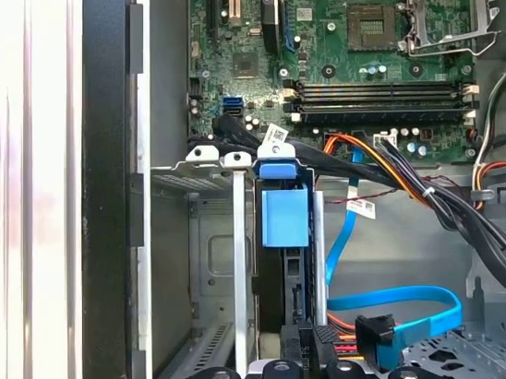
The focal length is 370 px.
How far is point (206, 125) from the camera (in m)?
0.311
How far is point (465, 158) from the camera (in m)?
0.310
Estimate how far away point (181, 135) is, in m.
0.283
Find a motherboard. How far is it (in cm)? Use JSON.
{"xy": [305, 54], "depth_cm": 31.1}
